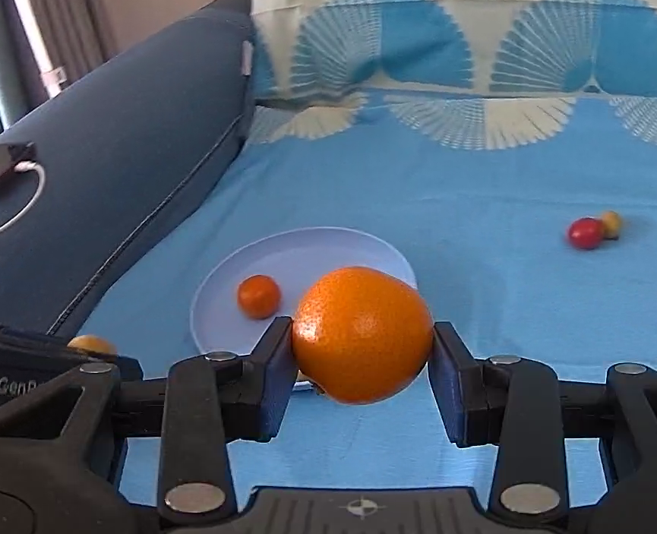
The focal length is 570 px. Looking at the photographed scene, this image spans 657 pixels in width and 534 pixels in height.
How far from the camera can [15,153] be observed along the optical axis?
48.0 cm

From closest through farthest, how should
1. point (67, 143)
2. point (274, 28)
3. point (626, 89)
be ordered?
point (67, 143) → point (626, 89) → point (274, 28)

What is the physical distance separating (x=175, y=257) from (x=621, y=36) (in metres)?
0.621

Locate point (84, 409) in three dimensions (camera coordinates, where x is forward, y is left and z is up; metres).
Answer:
(0.082, 0.038, -0.023)

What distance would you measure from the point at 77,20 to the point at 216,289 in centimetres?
84.8

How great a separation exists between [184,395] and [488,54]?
729mm

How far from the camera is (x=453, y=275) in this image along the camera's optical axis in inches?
20.32

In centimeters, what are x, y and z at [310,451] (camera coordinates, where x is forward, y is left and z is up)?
(39.8, 1.4, -13.4)

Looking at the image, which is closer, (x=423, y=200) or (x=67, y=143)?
(x=67, y=143)

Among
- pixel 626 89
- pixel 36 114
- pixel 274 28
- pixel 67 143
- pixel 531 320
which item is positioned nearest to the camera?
pixel 531 320

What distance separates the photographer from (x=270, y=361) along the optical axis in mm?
113

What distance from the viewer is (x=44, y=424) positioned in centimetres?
8.3

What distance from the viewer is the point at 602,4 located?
62.2 centimetres

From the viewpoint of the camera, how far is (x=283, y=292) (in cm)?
52.5

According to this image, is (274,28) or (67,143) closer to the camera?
(67,143)

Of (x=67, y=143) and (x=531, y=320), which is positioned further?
(x=67, y=143)

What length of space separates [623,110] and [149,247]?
607mm

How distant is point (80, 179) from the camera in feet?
1.739

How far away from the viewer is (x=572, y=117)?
2.180ft

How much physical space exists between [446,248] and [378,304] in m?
0.431

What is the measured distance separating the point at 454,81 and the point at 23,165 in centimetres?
55.9

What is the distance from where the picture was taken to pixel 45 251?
48.3 cm

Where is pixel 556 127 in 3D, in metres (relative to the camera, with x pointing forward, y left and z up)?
(0.661, -0.286, 0.171)
